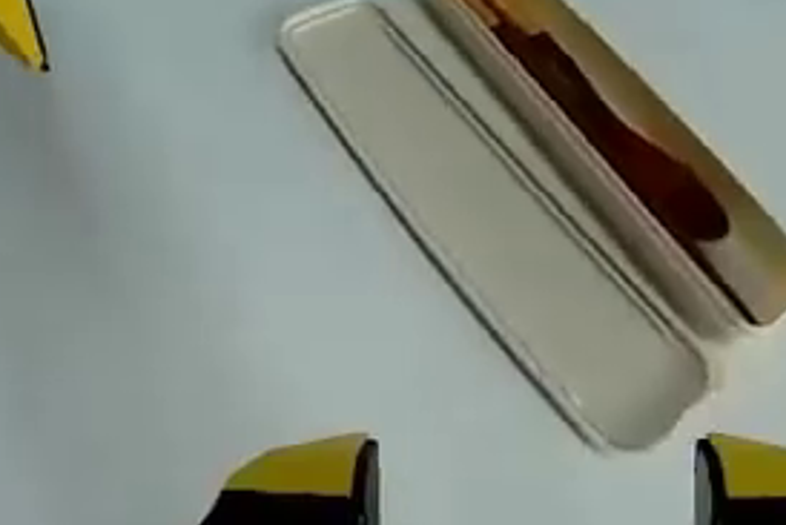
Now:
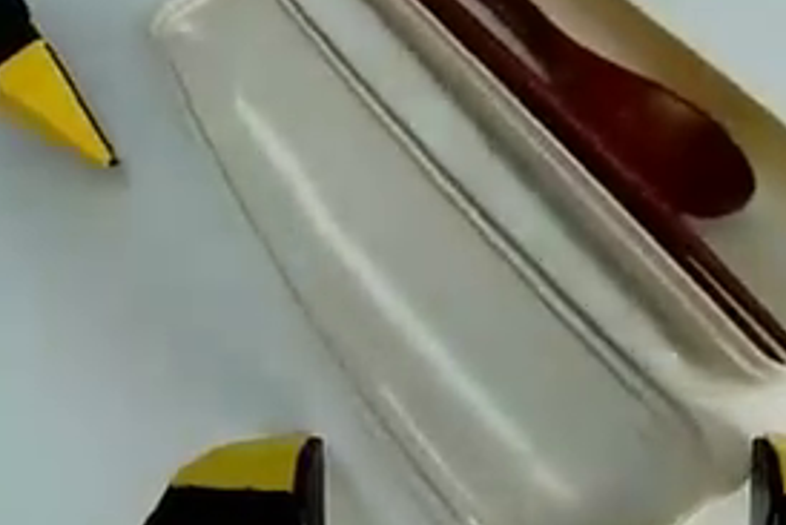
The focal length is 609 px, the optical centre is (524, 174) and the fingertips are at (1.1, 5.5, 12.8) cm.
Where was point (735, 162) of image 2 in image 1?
[716, 210]
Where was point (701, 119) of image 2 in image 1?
[692, 177]
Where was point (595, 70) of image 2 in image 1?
[624, 132]
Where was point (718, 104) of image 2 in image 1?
[703, 169]
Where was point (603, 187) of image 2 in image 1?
[636, 202]
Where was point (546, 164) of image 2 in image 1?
[594, 177]
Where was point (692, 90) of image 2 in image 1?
[687, 157]
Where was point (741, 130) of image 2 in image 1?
[718, 190]
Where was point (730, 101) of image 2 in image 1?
[710, 169]
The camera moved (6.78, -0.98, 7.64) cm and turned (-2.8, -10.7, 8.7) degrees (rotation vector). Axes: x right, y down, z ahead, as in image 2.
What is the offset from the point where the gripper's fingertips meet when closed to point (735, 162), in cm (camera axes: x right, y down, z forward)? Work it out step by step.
Same point in image 1: (716, 210)
Lens distortion: small
Corrected for the turn = (716, 210) rotated by (2.8, 10.7, -8.7) degrees = (851, 141)
Disparity in x = 851 - 735 = 116 px
Pixels from centre = 851 - 524 = 327 px
Depth = (focal length * move right - pixels from centre * move ahead) / disparity = (609 * 6.78 - 327 * 7.64) / 116 = (4129.02 - 2498.28) / 116 = 1630.74 / 116 = 14.1 cm
Right of the camera ~ 5.1 cm
Down from the camera ~ -0.3 cm
From the fingertips = (right, down, depth) - fingertips = (5.1, -0.3, 14.1) - (1.1, 5.5, 12.8) = (4.0, -5.8, 1.3) cm
Between the fingers? no
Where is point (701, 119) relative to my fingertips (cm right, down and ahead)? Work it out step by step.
Same point in image 1: (692, 177)
Lens distortion: small
Corrected for the turn = (692, 177) rotated by (2.8, 10.7, -8.7) degrees = (819, 110)
Disparity in x = 819 - 701 = 118 px
Pixels from centre = 819 - 524 = 295 px
Depth = (focal length * move right - pixels from centre * move ahead) / disparity = (609 * 6.78 - 295 * 7.64) / 118 = (4129.02 - 2253.8) / 118 = 1875.22 / 118 = 15.9 cm
Right of the camera ~ 4.8 cm
Down from the camera ~ -1.5 cm
From the fingertips = (right, down, depth) - fingertips = (4.8, -1.5, 15.9) - (1.1, 5.5, 12.8) = (3.7, -7.0, 3.1) cm
Between the fingers? no
